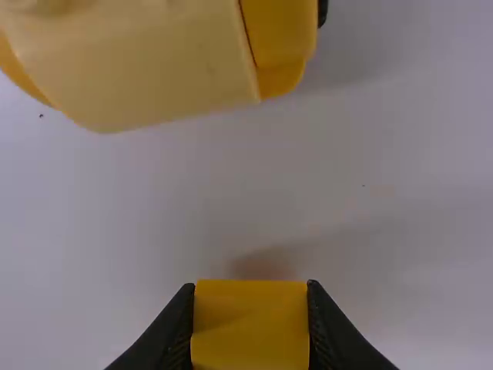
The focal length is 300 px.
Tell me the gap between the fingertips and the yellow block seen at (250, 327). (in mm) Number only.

12

